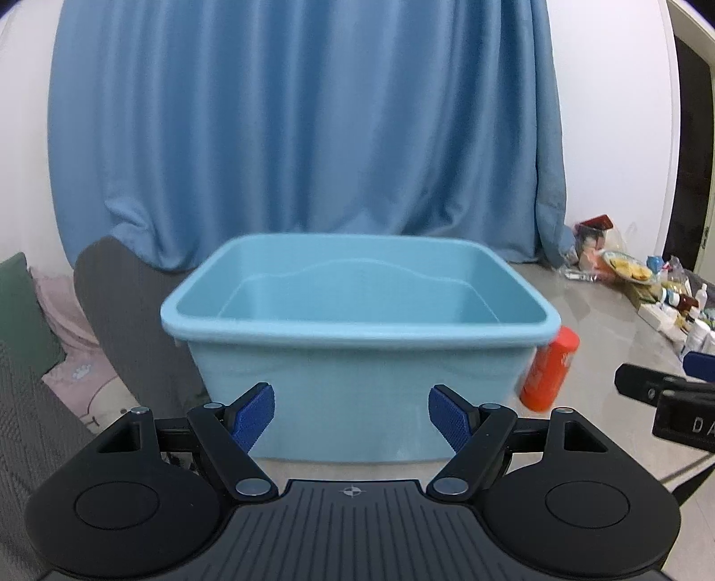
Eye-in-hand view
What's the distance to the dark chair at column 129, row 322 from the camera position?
Roughly 64.0 centimetres.
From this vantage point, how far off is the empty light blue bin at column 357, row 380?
Roughly 24.5 centimetres.
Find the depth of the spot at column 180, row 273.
Roughly 83.0 centimetres.
